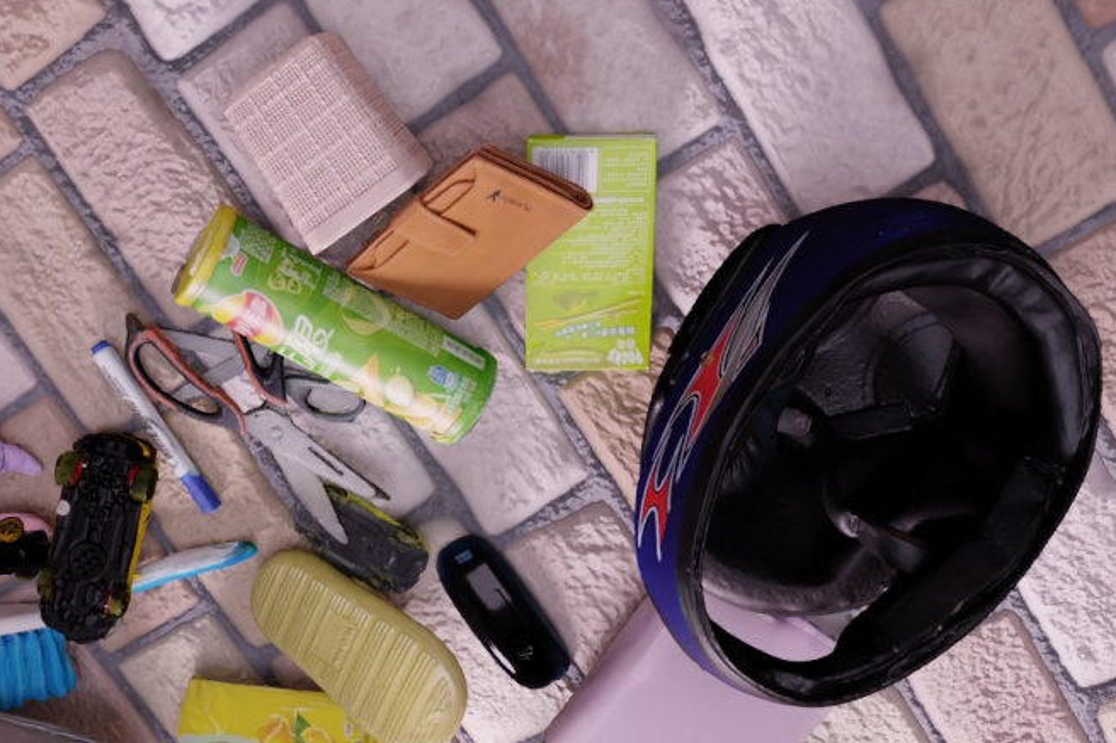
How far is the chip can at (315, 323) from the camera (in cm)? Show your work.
Edges: (190, 249), (486, 405)
True span across the line of sight ≈ 22.2 cm
Apparent span = sqrt((486 - 190)^2 + (405 - 249)^2) = 335 px
Focal length ≈ 1560 px
Distance from the camera = focal length * true span / apparent span = 1560 * 22.2 / 335 = 103.4 cm
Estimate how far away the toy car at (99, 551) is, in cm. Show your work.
Edges: (115, 431), (76, 644)
True span across the line of sight ≈ 15.6 cm
Apparent span = sqrt((115 - 76)^2 + (644 - 431)^2) = 217 px
Distance from the camera = focal length * true span / apparent span = 1560 * 15.6 / 217 = 112.1 cm
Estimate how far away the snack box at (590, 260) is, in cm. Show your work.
Edges: (592, 135), (589, 371)
True span across the line of sight ≈ 15.8 cm
Apparent span = sqrt((592 - 589)^2 + (371 - 135)^2) = 236 px
Distance from the camera = focal length * true span / apparent span = 1560 * 15.8 / 236 = 104.4 cm
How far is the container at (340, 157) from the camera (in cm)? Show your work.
Edges: (271, 62), (381, 211)
True span across the line of sight ≈ 11.9 cm
Apparent span = sqrt((381 - 271)^2 + (211 - 62)^2) = 185 px
Distance from the camera = focal length * true span / apparent span = 1560 * 11.9 / 185 = 100.3 cm
